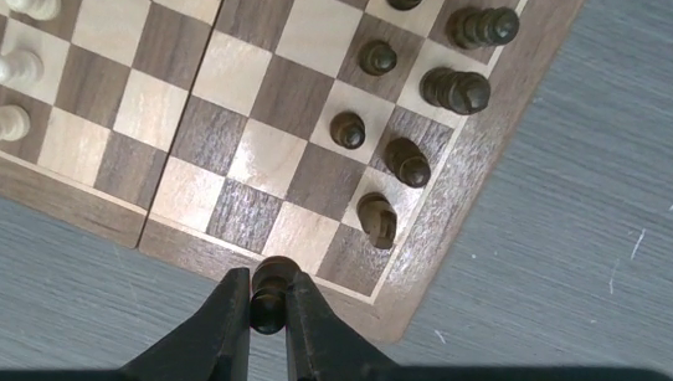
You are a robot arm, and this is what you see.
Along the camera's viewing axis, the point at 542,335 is 313 mm out.
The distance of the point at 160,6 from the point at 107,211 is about 101 mm.
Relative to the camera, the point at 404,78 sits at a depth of 247 mm.
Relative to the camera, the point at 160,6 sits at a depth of 233 mm.
